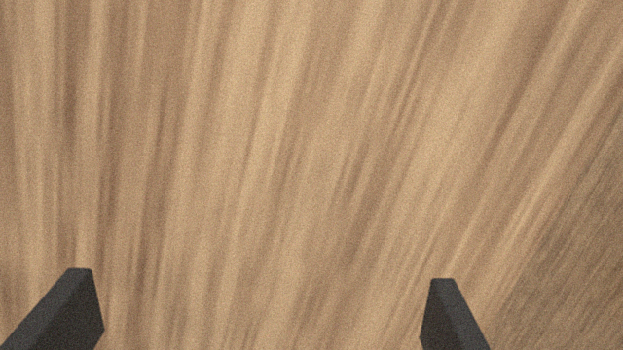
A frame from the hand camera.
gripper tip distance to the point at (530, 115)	0.11 metres
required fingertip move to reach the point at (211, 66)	0.02 metres to the left, 0.07 metres up, 0.02 metres forward
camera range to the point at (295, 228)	0.15 metres
